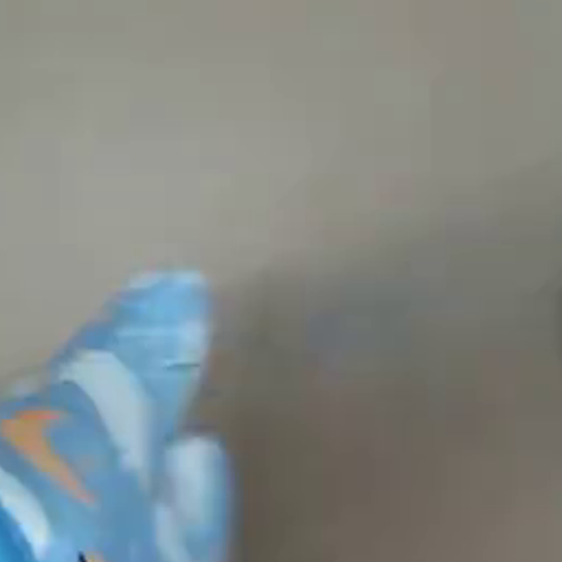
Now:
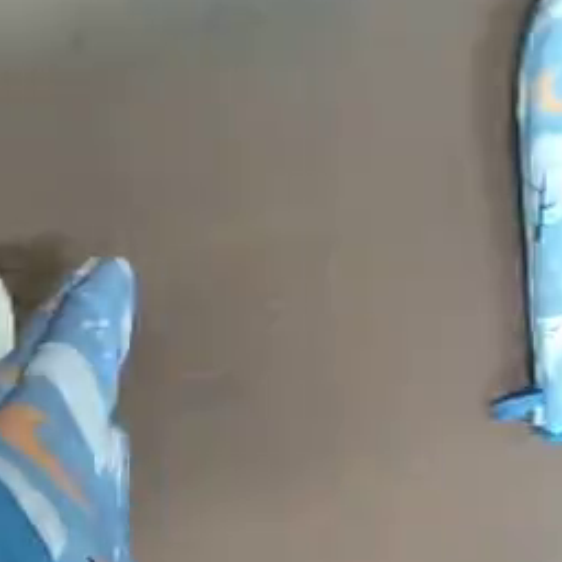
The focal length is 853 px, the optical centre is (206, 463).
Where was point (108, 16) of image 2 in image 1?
[228, 373]
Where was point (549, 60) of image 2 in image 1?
out of view
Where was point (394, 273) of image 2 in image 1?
[529, 530]
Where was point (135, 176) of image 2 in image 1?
[268, 486]
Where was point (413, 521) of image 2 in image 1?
out of view
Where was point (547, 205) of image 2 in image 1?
out of view
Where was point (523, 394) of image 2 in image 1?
out of view
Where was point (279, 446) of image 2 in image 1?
out of view
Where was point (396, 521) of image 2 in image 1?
out of view
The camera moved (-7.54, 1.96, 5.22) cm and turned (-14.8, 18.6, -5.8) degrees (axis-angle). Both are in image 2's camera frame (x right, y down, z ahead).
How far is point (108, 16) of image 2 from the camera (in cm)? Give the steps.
Same point in image 1: (228, 373)
Lens distortion: small
Without the rotation = (228, 373) rotated by (14.8, -18.6, 5.8) degrees = (-43, 115)
Parallax in x = -43 − 108 = -151 px
Pixels from centre = -43 − 206 = -249 px
Depth = (focal length × move right − pixels from centre × move ahead) / parallax = (853 × (-7.54) − (-249) × 5.22) / (-151) = (-6431.62 − (-1299.78)) / (-151) = -5131.84 / (-151) = 34.0 cm
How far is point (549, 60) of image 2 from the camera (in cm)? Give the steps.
Same point in image 1: out of view, so can't triangulate
Depth ≈ 38.5 cm
